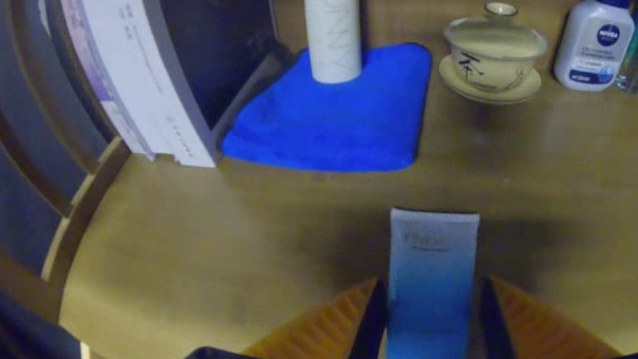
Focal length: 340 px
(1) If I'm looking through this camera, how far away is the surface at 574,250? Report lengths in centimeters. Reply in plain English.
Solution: From the lens, the surface at 574,250 is about 14.3 cm away.
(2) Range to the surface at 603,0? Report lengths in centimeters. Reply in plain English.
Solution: Measured from the camera, the surface at 603,0 is 15.7 cm away.
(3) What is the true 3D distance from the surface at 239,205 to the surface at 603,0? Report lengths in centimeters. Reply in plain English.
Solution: Between the surface at 239,205 and the surface at 603,0, the distance is 32.3 cm.
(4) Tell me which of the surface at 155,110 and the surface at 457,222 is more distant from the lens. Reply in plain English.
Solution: Of the surface at 155,110 and the surface at 457,222, the camera is farther from the surface at 155,110.
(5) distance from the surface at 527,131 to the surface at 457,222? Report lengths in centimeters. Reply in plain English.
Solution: The direct distance between the surface at 527,131 and the surface at 457,222 works out to 15.1 cm.
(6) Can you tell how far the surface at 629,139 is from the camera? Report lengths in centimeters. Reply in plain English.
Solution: The distance between the lens and the surface at 629,139 is 18.1 cm.
